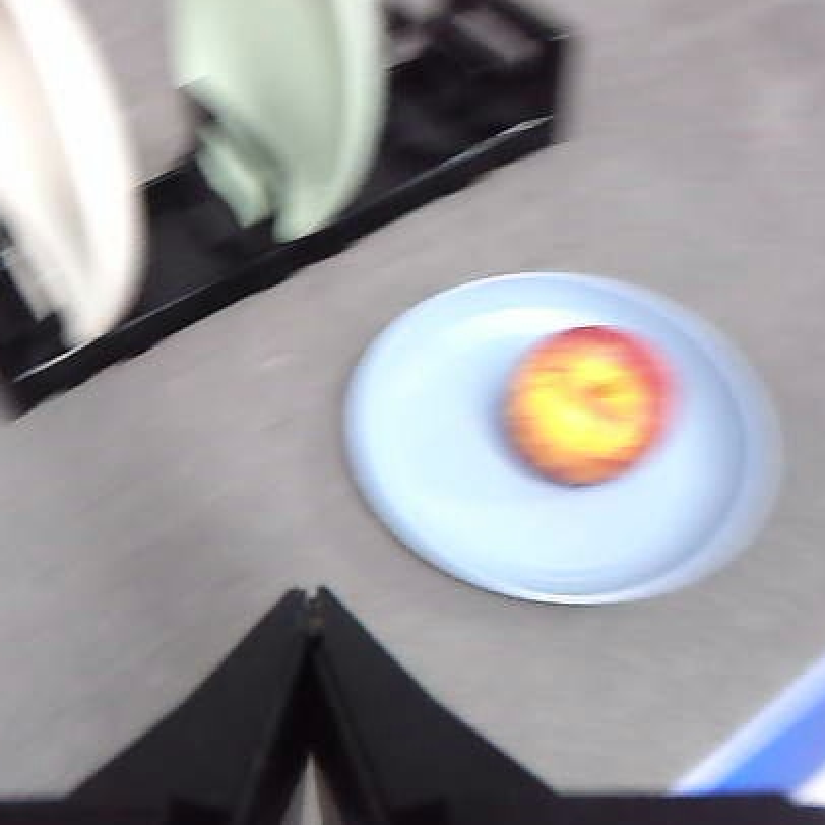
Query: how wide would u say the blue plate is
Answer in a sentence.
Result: It measures about 218 mm.
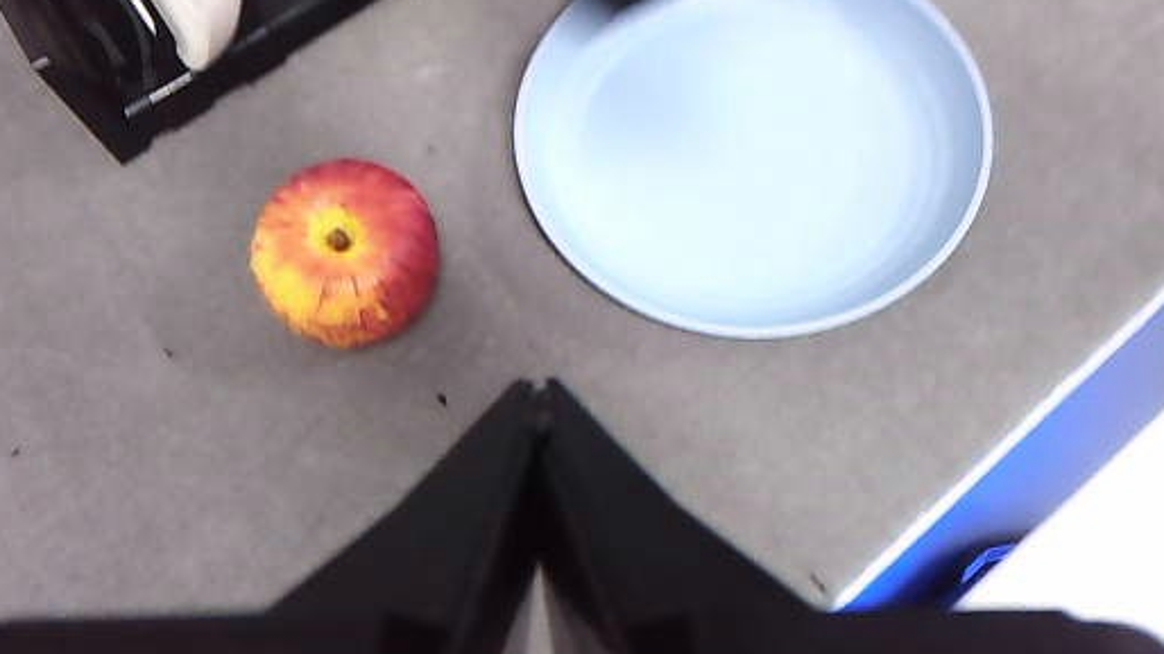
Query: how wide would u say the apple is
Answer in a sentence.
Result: It measures about 78 mm.
